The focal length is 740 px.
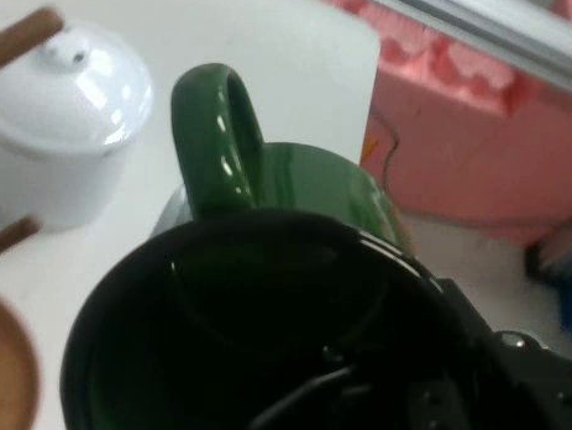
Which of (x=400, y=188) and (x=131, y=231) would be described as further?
(x=400, y=188)

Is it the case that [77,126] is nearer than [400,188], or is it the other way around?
[77,126]

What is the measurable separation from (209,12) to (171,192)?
201 millimetres

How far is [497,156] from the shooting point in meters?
1.231

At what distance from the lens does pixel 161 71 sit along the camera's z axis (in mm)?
626

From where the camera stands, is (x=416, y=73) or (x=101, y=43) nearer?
(x=101, y=43)

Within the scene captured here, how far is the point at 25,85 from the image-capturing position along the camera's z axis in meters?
0.418

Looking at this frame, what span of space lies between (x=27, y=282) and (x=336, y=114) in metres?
0.309

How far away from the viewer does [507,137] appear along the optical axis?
1.190 metres

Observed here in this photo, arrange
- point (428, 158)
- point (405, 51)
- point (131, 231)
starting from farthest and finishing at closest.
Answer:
point (428, 158) → point (405, 51) → point (131, 231)

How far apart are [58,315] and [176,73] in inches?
9.29

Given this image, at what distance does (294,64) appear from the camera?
0.686 m

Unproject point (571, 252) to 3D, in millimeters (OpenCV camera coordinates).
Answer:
(515, 68, 1348)

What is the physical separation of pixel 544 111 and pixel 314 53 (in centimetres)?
56.4

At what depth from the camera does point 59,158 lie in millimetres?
436

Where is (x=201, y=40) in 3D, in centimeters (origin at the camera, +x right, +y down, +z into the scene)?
(-7.5, -15.5, 66.0)

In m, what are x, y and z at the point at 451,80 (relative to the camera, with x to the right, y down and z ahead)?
(0.253, -0.205, 1.130)

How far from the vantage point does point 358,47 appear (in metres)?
0.731

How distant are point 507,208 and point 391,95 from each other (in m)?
0.355

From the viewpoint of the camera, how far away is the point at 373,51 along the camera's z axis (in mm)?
737

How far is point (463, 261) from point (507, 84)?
0.367 metres

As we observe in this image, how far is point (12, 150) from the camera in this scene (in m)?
0.431

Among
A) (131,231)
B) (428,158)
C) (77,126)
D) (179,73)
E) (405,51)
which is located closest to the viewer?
(77,126)
